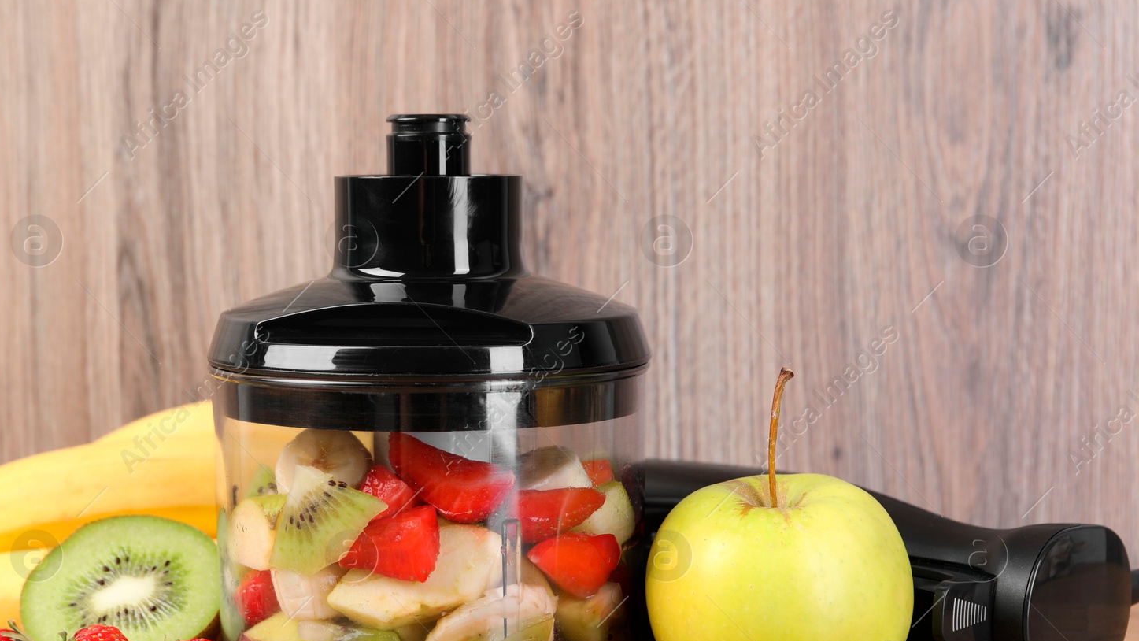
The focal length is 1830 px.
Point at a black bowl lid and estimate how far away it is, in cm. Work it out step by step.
Position in the image: (427, 285)
Edges: (223, 315), (628, 308)
Span in pixels = √((628 - 223)² + (315 - 308)²) = 405 px
Actual span ≈ 11.8 cm
Distance = focal length · actual span / span in pixels = 1830 · 11.8 / 405 = 53.3 cm
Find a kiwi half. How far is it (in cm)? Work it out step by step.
Position in the image: (125, 583)
Edges: (20, 596), (219, 571)
Span in pixels = √((219 - 20)² + (596 - 571)²) = 201 px
Actual span ≈ 6.4 cm
Distance = focal length · actual span / span in pixels = 1830 · 6.4 / 201 = 58.3 cm
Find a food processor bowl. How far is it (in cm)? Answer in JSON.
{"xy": [430, 472], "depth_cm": 51.2}
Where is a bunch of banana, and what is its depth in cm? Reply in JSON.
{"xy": [55, 508], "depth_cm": 64.4}
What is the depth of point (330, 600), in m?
0.514
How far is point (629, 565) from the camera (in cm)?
55.5
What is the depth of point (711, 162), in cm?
73.1
